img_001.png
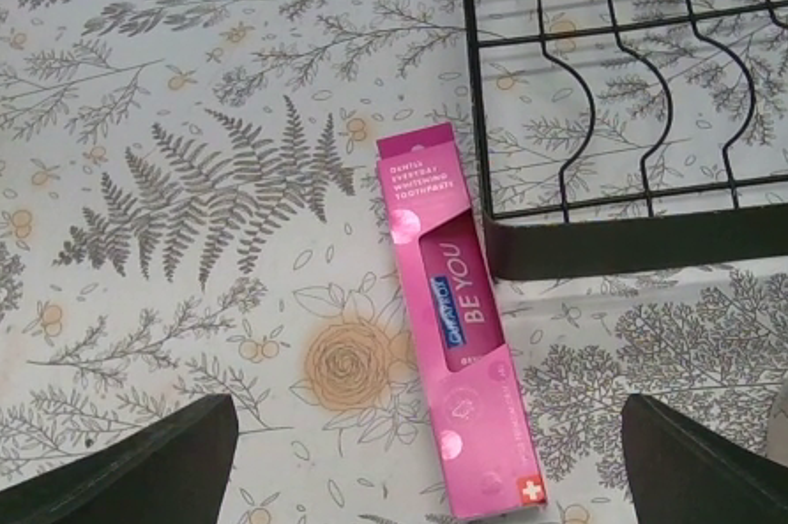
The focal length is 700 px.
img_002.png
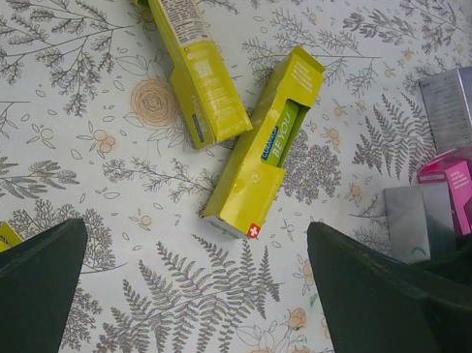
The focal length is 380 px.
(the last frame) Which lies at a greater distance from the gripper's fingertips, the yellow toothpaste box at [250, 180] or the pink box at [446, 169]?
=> the pink box
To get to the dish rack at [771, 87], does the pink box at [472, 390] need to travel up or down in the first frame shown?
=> up
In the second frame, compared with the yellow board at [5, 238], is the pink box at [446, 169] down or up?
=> up
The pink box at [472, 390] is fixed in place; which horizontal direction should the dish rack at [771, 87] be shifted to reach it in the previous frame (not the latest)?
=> left
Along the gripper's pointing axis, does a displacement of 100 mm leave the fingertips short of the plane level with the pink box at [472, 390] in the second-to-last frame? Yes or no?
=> no
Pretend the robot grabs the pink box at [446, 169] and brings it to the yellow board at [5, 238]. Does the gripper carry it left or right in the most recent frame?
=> left
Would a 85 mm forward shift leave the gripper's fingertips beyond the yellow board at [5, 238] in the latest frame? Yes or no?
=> yes
